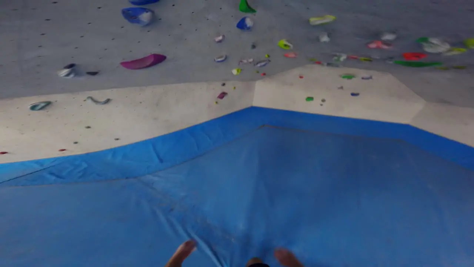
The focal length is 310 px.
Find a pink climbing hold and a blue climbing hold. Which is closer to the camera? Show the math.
Pink climbing hold: pixel (144, 62), depth ≈ 306.7 cm
Blue climbing hold: pixel (138, 15), depth ≈ 239.5 cm
Depths: 239.5 < 306.7
Closer to the camera: blue climbing hold
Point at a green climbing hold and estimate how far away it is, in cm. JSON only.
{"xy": [417, 63], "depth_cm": 321.8}
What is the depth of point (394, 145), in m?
4.749
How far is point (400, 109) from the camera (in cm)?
448.7
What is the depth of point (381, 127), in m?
4.767
